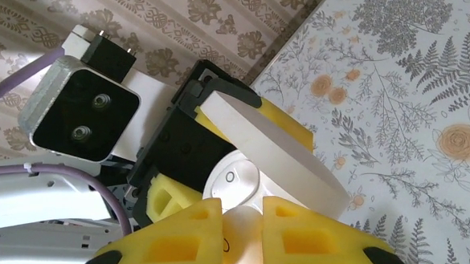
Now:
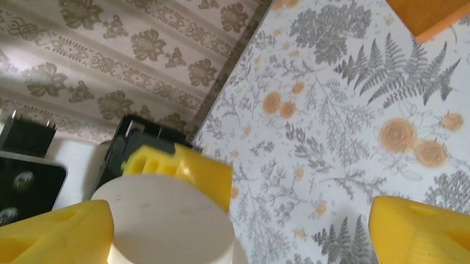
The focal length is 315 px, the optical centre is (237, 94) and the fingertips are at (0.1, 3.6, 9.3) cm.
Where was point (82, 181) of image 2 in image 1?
[144, 121]
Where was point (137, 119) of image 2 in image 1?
[212, 67]
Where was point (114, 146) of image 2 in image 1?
[186, 89]
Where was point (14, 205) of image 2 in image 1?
[87, 125]
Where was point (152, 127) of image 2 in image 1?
[226, 77]
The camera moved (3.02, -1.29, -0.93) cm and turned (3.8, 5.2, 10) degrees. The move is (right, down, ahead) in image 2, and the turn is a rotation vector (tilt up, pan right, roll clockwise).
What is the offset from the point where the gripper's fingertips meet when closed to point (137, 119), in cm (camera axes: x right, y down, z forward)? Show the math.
Match in image 1: (212, 67)
Lens distortion: small
With the camera's turn undone = (212, 67) rotated by (-3.8, -5.2, -10) degrees = (181, 95)
Disparity in x = 181 - 137 = 44 px
Pixels from centre = 181 - 237 = -56 px
Depth = (focal length * move right - pixels from centre * move ahead) / disparity = (315 * 3.02 - (-56) * (-0.93)) / 44 = (951.3 - 52.08) / 44 = 899.22 / 44 = 20.4 cm
Right of the camera = (x - centre x) * depth / focal length = (137 - 237) * 20.4 / 315 = -6.5 cm
Down from the camera = (y - centre y) * depth / focal length = (119 - 94) * 20.4 / 315 = 1.6 cm
Offset = (right, down, depth) - fingertips = (-6.5, 1.6, 20.4) - (0.1, 3.6, 9.3) = (-6.6, -2.0, 11.1) cm
If I closed now, would that point be between the fingertips? no
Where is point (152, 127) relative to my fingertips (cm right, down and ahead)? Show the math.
Match in image 1: (226, 77)
Lens distortion: small
With the camera's turn undone = (226, 77) rotated by (-3.8, -5.2, -10) degrees = (196, 102)
Disparity in x = 196 - 152 = 44 px
Pixels from centre = 196 - 237 = -41 px
Depth = (focal length * move right - pixels from centre * move ahead) / disparity = (315 * 3.02 - (-41) * (-0.93)) / 44 = (951.3 - 38.13) / 44 = 913.17 / 44 = 20.8 cm
Right of the camera = (x - centre x) * depth / focal length = (152 - 237) * 20.8 / 315 = -5.6 cm
Down from the camera = (y - centre y) * depth / focal length = (127 - 94) * 20.8 / 315 = 2.2 cm
Offset = (right, down, depth) - fingertips = (-5.6, 2.2, 20.8) - (0.1, 3.6, 9.3) = (-5.7, -1.4, 11.5) cm
If I closed now, would that point be between the fingertips? no
